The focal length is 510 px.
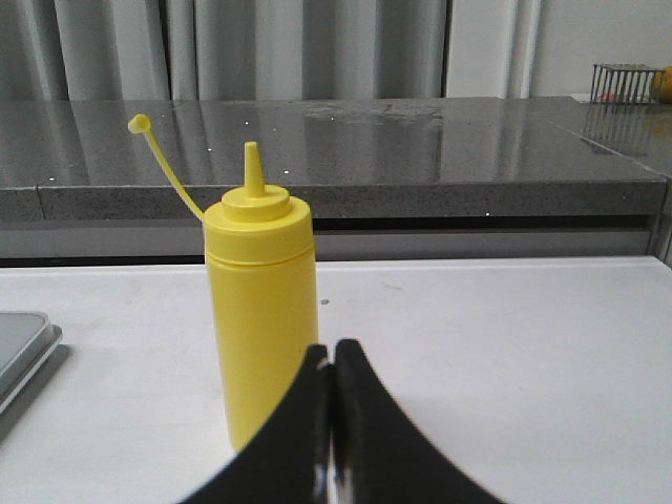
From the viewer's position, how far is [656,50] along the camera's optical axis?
1.078 metres

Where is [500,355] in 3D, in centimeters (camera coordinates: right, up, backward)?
(13.0, -9.3, -41.8)

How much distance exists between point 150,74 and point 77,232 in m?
0.649

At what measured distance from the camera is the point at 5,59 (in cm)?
112.4

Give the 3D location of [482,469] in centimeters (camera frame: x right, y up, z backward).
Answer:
(8.6, -13.8, -31.2)

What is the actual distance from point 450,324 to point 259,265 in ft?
0.814

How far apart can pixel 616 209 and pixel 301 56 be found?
0.788 m

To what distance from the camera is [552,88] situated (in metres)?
1.103

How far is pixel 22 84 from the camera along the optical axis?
3.780 ft

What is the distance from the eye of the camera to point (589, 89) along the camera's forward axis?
3.611 ft

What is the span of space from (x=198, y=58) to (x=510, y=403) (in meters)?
1.000

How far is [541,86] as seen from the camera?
3.614 feet

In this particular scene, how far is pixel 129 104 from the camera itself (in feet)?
3.514

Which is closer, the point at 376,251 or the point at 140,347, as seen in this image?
the point at 140,347

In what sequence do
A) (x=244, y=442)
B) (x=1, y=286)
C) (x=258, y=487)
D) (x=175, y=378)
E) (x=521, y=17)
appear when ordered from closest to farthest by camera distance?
(x=258, y=487) → (x=244, y=442) → (x=175, y=378) → (x=1, y=286) → (x=521, y=17)

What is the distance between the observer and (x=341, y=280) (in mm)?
546

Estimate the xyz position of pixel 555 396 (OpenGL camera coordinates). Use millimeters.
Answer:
(154, -111, -370)

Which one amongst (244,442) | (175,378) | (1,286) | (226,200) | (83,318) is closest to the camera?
(226,200)

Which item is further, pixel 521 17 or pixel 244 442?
pixel 521 17

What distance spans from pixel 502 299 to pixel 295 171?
0.878 feet

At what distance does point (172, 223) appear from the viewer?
1.909ft

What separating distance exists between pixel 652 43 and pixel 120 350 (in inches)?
45.74

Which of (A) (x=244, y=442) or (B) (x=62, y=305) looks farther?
(B) (x=62, y=305)
